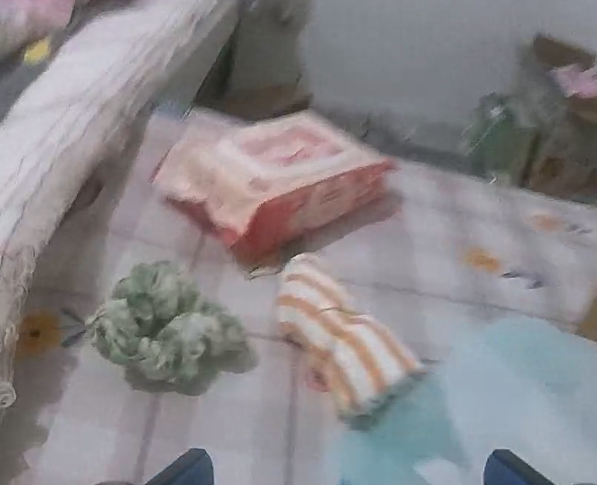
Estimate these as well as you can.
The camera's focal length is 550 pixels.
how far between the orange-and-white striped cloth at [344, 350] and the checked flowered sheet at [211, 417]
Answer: ~8.3 cm
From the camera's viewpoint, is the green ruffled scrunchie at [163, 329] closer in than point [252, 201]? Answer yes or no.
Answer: yes
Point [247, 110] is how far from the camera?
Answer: ~143.0 cm
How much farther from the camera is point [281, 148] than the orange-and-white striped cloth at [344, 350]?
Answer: ~15.0 cm
